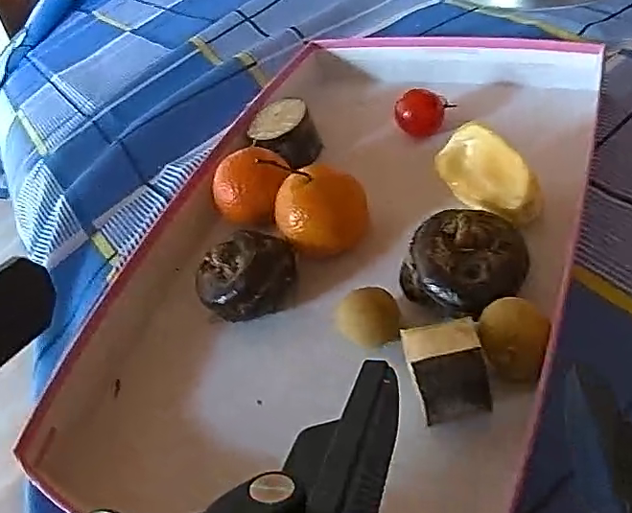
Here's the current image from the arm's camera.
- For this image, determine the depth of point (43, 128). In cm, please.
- 49.9 cm.
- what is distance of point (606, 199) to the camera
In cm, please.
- 24.4 cm.
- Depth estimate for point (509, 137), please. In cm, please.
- 28.8 cm.
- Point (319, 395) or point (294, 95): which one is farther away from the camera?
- Point (294, 95).
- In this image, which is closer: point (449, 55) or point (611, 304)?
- Point (611, 304).
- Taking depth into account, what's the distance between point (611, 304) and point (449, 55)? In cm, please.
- 18.6 cm.
